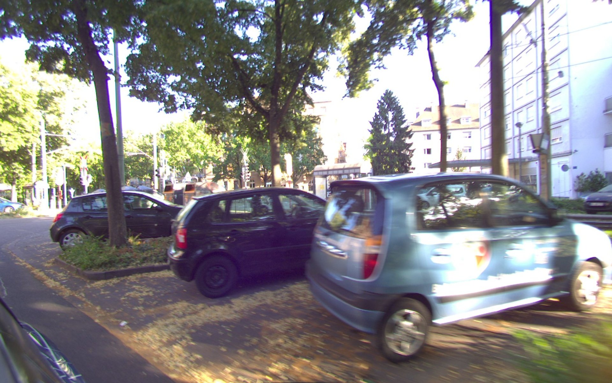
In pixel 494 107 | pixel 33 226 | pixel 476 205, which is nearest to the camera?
pixel 476 205

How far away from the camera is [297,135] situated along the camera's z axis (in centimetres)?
1084

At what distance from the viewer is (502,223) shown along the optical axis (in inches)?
116

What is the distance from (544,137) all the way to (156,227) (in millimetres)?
35716

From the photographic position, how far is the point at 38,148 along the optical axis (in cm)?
3021

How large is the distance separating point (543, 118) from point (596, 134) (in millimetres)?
5189

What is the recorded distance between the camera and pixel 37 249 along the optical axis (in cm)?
888

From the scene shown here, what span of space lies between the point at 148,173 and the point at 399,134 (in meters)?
37.0

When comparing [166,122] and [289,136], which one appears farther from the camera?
[166,122]

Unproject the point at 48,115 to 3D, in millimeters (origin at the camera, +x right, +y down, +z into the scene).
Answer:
(-25806, -7432, 32480)

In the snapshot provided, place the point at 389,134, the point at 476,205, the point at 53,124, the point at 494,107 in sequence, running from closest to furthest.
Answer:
the point at 476,205
the point at 494,107
the point at 53,124
the point at 389,134

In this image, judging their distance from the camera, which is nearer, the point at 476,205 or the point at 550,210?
the point at 476,205

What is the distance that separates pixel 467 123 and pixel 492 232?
6790 centimetres

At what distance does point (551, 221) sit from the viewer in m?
3.26

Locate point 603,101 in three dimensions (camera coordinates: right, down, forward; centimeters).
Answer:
(2480, -711, 2609)

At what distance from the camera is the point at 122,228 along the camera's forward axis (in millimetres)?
6701

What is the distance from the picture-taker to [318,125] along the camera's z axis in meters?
11.0

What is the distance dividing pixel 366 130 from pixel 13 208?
126 ft

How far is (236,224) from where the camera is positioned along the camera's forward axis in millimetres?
4506

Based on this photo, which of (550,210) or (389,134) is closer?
(550,210)

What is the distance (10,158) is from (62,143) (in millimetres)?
6112

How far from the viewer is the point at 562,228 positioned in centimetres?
319

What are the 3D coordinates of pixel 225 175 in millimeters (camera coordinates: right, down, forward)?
(-14010, -2750, 58896)
